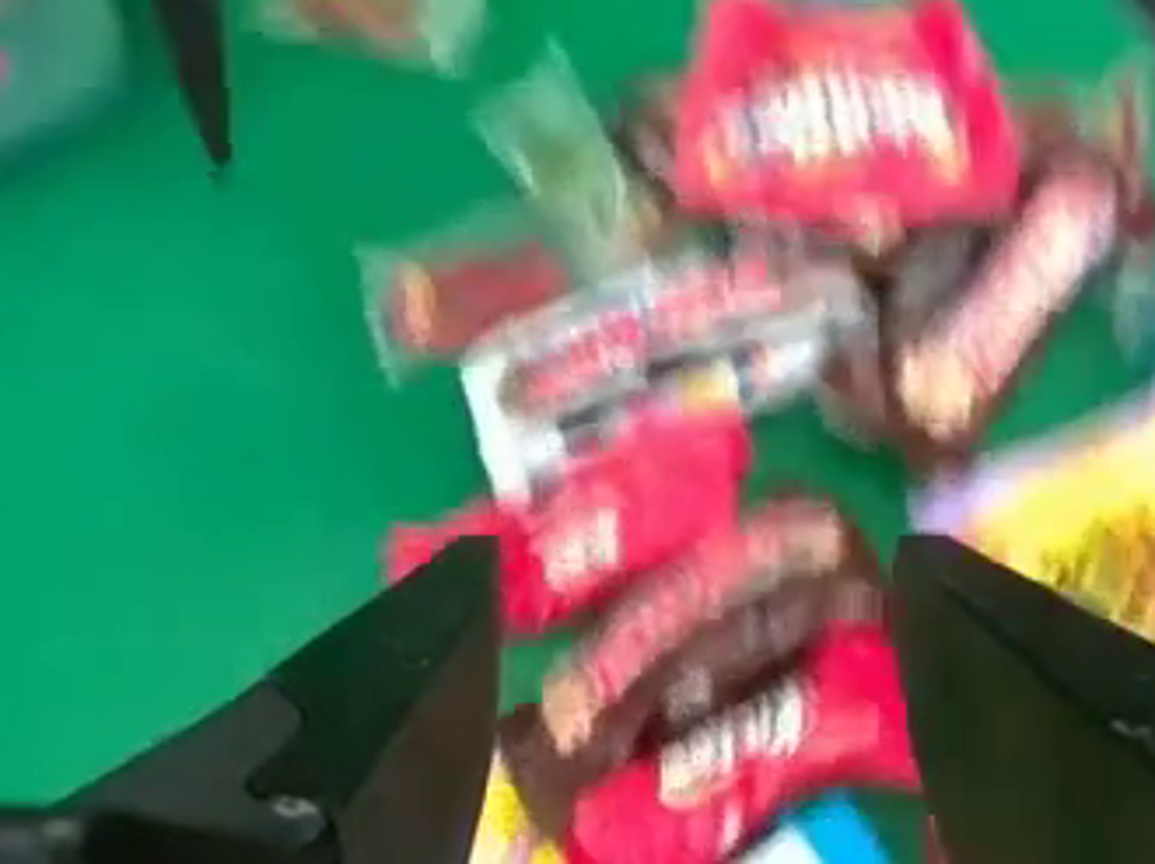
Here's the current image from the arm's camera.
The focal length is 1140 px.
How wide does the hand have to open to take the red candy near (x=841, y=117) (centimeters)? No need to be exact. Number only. 8
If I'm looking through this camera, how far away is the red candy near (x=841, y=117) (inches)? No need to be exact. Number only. 11
